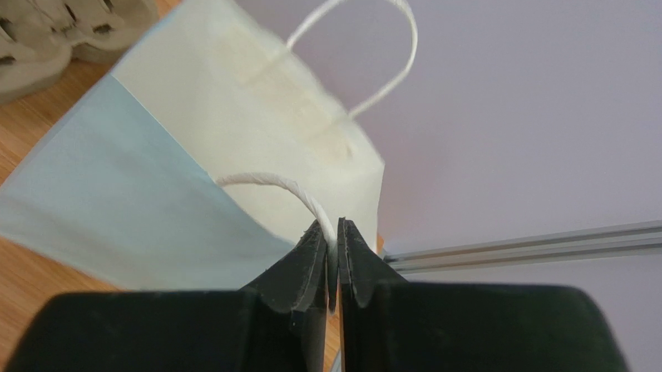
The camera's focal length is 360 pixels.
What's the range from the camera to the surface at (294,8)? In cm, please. Around 47.1cm.
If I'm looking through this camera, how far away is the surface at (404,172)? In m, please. Around 0.581m.
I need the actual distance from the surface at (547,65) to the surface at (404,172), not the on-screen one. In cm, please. Around 25.1cm.
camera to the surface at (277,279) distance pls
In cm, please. Around 8.4cm.
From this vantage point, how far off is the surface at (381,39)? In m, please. Around 0.451m.
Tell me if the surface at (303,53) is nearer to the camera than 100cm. Yes.
